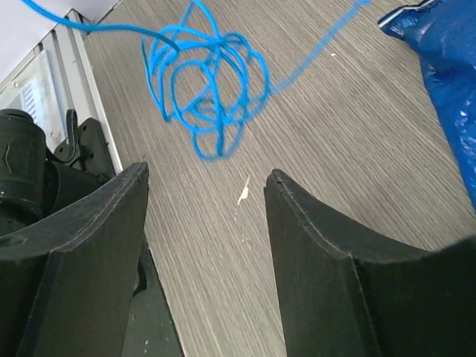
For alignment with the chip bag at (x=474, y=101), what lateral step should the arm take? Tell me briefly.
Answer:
Maybe 14.2 cm to the right.
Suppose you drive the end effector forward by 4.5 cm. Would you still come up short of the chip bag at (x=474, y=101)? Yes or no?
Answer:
Yes.
